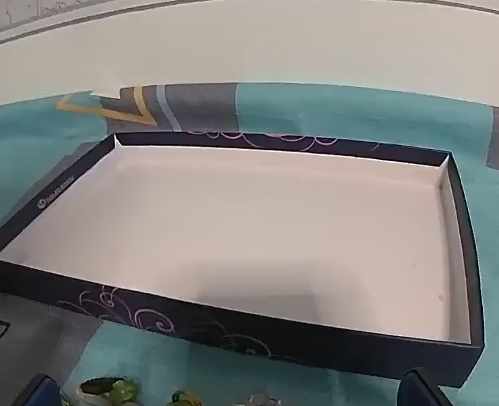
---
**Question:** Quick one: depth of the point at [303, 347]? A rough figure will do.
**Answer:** roughly 174 millimeters

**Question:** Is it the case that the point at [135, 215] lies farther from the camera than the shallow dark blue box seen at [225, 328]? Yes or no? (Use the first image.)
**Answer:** yes

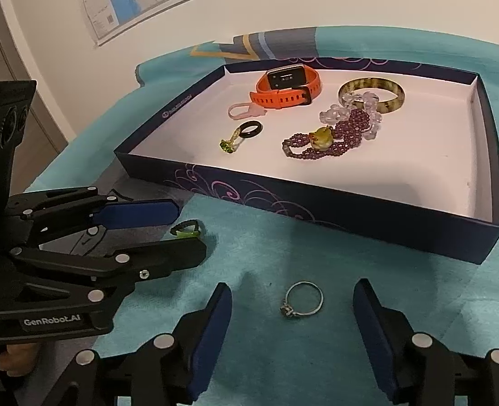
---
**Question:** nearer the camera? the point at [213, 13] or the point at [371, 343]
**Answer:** the point at [371, 343]

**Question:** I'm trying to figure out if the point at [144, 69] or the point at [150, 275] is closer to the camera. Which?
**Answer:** the point at [150, 275]

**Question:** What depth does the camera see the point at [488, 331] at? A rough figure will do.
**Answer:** roughly 78 millimeters

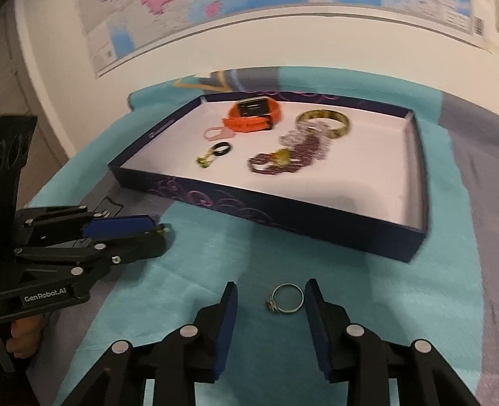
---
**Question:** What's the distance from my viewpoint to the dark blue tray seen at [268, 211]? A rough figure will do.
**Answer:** roughly 147 millimeters

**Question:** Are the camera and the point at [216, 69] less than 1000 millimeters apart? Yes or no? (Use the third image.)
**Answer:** yes

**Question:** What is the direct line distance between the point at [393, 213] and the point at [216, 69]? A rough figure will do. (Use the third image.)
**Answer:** roughly 406 millimeters

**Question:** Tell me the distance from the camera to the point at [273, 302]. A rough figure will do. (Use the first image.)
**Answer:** roughly 218 millimeters

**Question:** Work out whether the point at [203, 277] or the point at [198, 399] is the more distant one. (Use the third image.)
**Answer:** the point at [203, 277]

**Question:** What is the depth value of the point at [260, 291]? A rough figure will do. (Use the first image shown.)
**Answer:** roughly 226 millimeters

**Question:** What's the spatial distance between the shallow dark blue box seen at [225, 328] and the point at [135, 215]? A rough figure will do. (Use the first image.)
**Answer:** roughly 148 millimeters

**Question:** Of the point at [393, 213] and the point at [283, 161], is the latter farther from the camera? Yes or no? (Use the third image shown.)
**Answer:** yes

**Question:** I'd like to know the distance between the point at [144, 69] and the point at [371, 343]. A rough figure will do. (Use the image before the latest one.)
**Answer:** roughly 633 millimeters

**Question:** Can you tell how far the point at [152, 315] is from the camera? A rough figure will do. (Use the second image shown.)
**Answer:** roughly 146 millimeters

